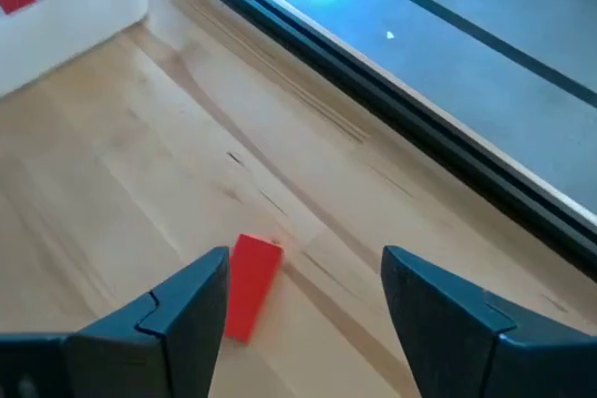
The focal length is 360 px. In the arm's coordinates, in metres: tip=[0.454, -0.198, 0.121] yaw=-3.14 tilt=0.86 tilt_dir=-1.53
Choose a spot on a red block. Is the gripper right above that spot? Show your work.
Red block: pixel (255, 261)
Spot straight below the gripper: (304, 330)
Error right in the picture ≈ -0.030 m
Error up in the picture ≈ 0.039 m
Picture right, in the arm's axes = (cos(yaw), sin(yaw)) = (cos(-3.14), sin(-3.14)) = (-1.000, -0.002)
Picture up, in the arm's axes = (-sin(yaw), cos(yaw)) = (0.002, -1.000)
Move = error right × picture right + error up × picture up = -0.030 × (-1.000, -0.002) + 0.039 × (0.002, -1.000) = (0.030, -0.039) m
New position = tip + move = (0.454, -0.198) + (0.030, -0.039) = (0.484, -0.237) m
Distance to move = √(0.030² + (-0.039)²) = 0.049 m
Lined up (within 0.02 m)? 0.049 ≥ 0.02, so no
